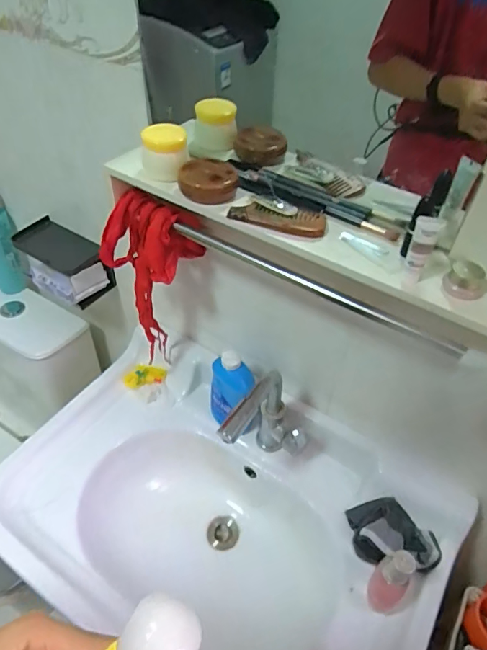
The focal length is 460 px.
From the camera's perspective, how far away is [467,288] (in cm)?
46.7

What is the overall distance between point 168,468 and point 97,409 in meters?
0.185

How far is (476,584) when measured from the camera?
83.0 cm

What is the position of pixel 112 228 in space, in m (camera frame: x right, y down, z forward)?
(-0.199, -0.147, 0.696)

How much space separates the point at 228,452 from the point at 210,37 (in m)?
2.143

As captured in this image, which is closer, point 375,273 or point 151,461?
point 375,273

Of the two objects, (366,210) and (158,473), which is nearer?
(366,210)

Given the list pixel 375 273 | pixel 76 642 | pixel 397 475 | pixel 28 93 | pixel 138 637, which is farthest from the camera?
pixel 28 93

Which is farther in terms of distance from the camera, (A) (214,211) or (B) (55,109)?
(B) (55,109)

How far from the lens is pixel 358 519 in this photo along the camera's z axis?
0.789 m

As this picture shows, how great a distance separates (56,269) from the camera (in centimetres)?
92.6

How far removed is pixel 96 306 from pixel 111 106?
1.433ft

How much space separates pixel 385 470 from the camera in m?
0.799

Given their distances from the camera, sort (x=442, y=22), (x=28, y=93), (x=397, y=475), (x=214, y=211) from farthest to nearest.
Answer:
(x=442, y=22) → (x=28, y=93) → (x=397, y=475) → (x=214, y=211)

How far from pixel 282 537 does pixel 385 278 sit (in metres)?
0.577

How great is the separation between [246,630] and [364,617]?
22.2 cm

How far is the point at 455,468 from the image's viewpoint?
72.8cm

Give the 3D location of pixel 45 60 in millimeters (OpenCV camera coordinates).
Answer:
(-328, -436, 756)

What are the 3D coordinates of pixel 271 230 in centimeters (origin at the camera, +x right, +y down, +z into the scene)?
(3.3, -11.1, 53.8)

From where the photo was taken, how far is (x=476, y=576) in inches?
32.76

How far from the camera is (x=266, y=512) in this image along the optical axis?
0.884 metres

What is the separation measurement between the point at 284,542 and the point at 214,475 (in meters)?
0.177

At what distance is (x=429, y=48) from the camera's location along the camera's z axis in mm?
1109
